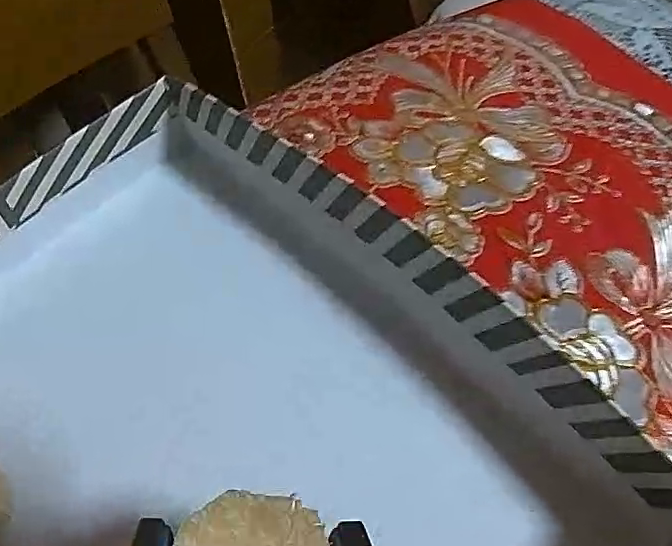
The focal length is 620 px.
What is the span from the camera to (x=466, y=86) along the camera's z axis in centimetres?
26.2

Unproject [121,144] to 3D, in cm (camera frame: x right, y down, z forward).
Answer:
(-7.9, -5.1, 22.0)

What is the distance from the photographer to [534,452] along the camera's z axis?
0.158 meters

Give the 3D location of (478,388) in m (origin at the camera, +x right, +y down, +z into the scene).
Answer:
(0.041, 0.031, 0.169)

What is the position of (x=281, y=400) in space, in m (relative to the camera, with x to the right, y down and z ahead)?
(-0.016, 0.037, 0.177)

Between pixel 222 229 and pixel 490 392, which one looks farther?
pixel 222 229

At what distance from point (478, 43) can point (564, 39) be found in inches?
1.92

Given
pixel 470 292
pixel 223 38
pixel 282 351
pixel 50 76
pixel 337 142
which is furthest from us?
pixel 223 38

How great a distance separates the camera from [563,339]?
0.187m

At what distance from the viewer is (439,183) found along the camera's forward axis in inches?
9.01

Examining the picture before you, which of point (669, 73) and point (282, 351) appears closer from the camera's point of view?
point (282, 351)

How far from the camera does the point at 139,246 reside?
21.6 centimetres

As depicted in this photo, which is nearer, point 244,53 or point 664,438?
point 664,438

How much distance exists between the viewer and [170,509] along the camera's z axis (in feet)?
0.519

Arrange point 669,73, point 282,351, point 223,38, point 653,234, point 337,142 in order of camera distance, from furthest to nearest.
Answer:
1. point 223,38
2. point 669,73
3. point 337,142
4. point 653,234
5. point 282,351

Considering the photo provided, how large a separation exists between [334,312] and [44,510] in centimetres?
10.9

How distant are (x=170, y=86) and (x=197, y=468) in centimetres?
14.0

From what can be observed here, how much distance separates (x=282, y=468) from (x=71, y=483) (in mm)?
65

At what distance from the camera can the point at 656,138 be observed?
241 millimetres

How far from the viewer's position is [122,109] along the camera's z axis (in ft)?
0.693

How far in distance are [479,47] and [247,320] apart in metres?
0.183

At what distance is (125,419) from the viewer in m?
0.176

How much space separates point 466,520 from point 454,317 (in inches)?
2.16
